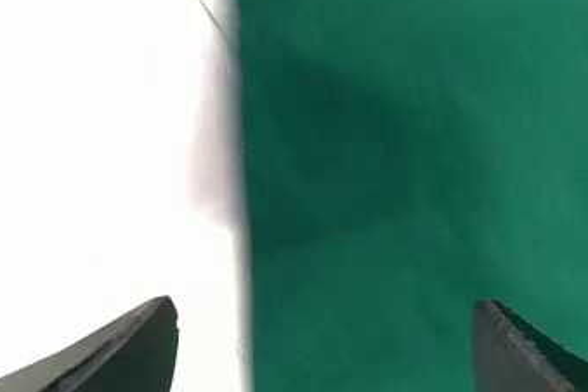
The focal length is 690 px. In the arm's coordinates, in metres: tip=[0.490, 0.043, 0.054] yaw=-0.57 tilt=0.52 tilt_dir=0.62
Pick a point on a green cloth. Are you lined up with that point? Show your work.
Green cloth: at (573, 61)
Where the gripper would land: (304, 246)
Error right in the image ~ 0.072 m
Error up in the image ~ 0.046 m
Image right, in the arm's axes = (cos(yaw), sin(yaw)) = (cos(-0.57), sin(-0.57)) = (0.842, -0.540)
Image up, in the arm's axes = (-sin(yaw), cos(yaw)) = (0.540, 0.842)
Move = error right * image right + error up * image up = 0.072 * (0.842, -0.540) + 0.046 * (0.540, 0.842) = (0.085, 0.000) m
New position = tip + move = (0.490, 0.043) + (0.085, 0.000) = (0.575, 0.043) m
Distance to move = sqrt(0.085**2 + 0.000**2) = 0.085 m
Lined up (within 0.02 m)? 0.085 >= 0.02, so no
